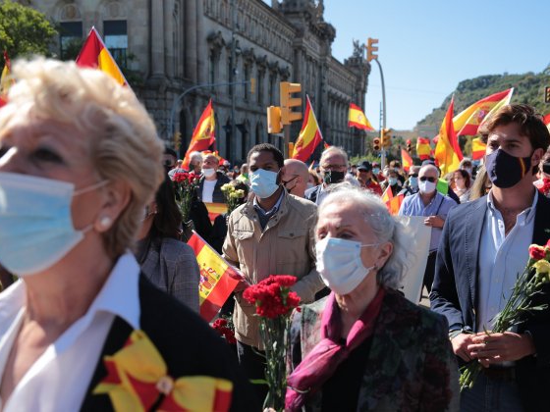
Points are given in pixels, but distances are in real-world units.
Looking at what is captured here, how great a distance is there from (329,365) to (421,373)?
14.7 inches

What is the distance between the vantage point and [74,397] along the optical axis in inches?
63.8

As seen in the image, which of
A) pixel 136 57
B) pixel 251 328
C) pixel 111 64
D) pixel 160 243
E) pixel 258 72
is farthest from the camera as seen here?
pixel 258 72

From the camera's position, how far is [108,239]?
179cm

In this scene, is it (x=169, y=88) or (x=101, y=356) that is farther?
(x=169, y=88)

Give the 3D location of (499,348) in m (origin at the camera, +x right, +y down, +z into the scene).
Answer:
(1.07, 0.68, 2.99)

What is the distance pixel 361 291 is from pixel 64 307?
144cm

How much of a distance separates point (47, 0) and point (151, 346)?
45806 mm

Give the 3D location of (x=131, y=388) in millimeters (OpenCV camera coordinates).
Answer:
(-344, 438, 1508)

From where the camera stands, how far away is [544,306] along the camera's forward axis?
298 cm

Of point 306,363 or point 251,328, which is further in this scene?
point 251,328

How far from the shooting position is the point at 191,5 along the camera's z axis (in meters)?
46.1

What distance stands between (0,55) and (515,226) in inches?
1143

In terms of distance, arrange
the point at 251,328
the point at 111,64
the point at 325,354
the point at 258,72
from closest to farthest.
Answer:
the point at 325,354 < the point at 251,328 < the point at 111,64 < the point at 258,72

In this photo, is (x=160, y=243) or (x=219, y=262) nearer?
(x=160, y=243)

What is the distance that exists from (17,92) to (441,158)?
1284cm

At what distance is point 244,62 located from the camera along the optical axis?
2300 inches

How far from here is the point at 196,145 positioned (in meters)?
16.5

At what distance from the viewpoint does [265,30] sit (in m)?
64.3

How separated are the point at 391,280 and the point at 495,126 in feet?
3.94

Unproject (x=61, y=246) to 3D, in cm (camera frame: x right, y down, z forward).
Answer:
(-57, 11, 167)

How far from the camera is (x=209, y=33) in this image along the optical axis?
4910cm

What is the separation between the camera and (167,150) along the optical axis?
29.2 feet
